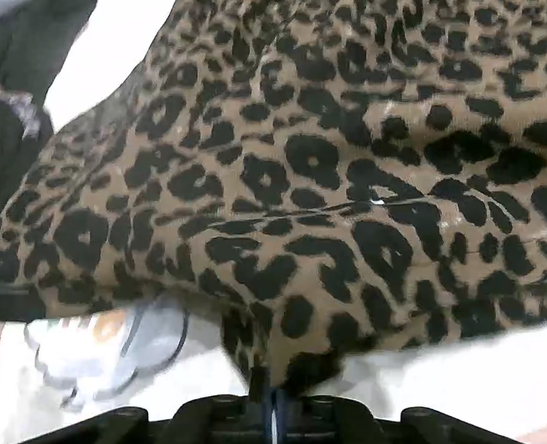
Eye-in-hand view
excess range of the spot at (177, 309) relative to the spot at (362, 441) - 193mm
the spot at (529, 261) camera range - 172mm
the spot at (179, 343) camera distance - 253mm
the spot at (148, 318) range from camera - 274mm
the spot at (362, 441) / the spot at (43, 392) distance - 314mm
depth of the spot at (341, 428) - 81mm
